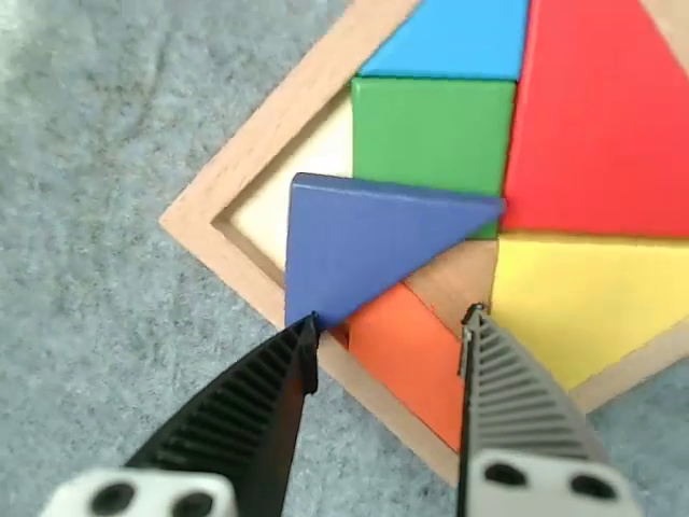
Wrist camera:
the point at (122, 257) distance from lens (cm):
14
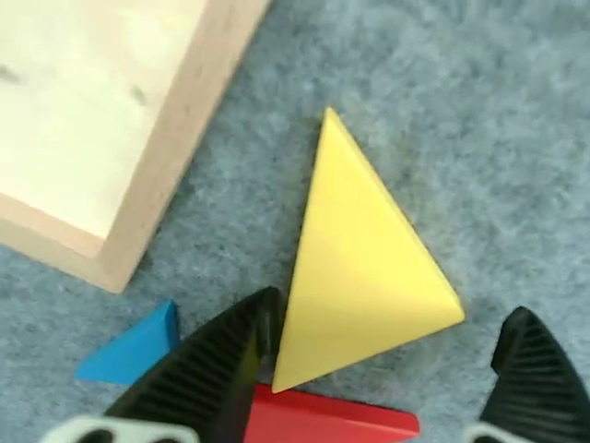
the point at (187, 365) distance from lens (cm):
9
